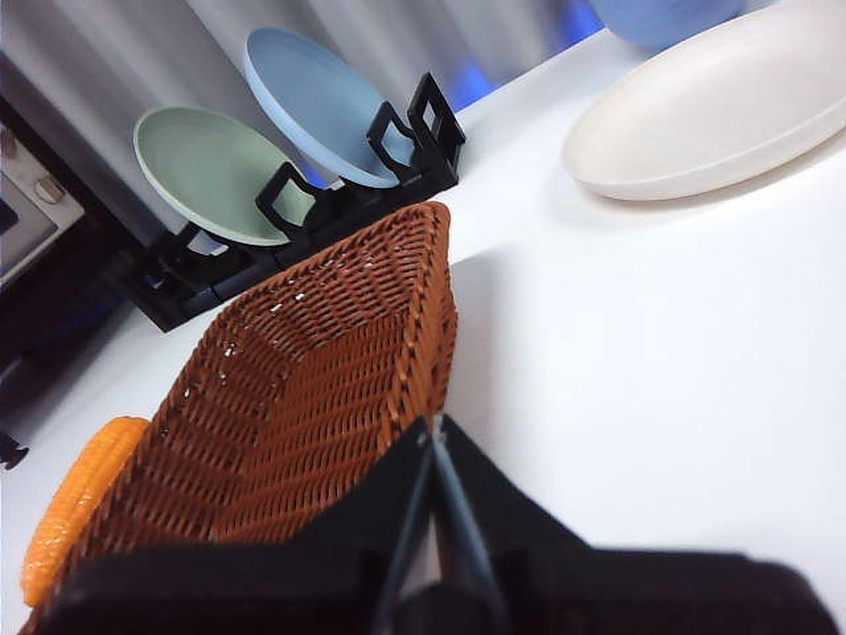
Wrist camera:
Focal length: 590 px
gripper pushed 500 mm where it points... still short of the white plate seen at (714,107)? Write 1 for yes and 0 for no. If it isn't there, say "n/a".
0

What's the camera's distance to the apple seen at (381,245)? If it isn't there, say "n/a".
n/a

